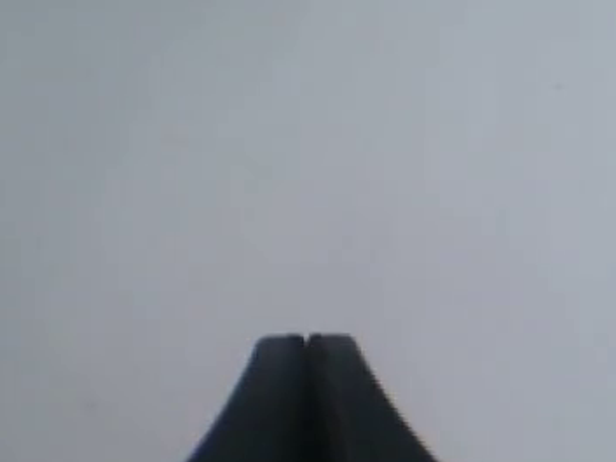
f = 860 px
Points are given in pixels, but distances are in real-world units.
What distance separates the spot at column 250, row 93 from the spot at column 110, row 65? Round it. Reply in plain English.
They're about 0.11 m apart.
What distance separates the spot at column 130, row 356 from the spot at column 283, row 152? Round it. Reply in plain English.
They're about 0.21 m apart.
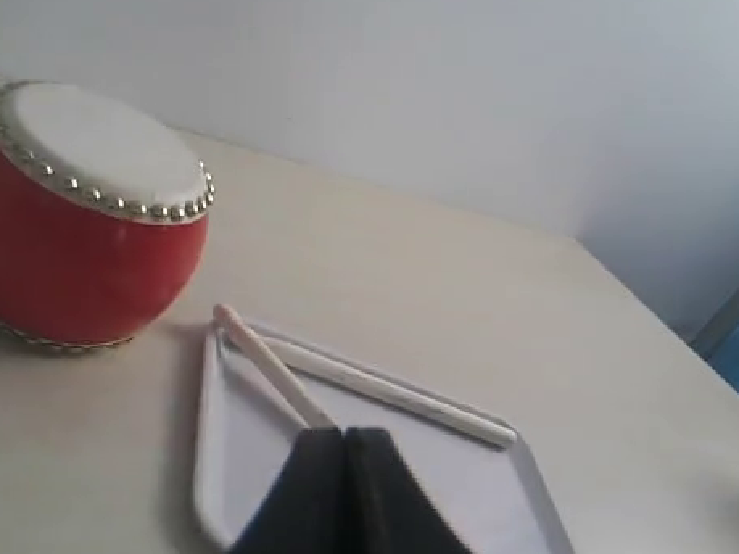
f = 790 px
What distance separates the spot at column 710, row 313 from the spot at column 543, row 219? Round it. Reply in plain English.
They're about 0.59 m apart.
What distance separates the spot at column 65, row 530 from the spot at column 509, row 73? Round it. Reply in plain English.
They're about 0.70 m apart.
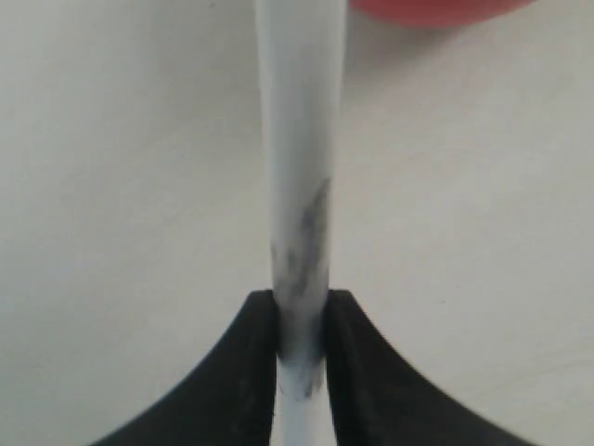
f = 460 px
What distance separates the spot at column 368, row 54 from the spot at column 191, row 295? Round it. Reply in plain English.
They're about 0.18 m apart.
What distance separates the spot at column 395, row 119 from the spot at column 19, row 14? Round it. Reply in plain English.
They're about 0.24 m apart.
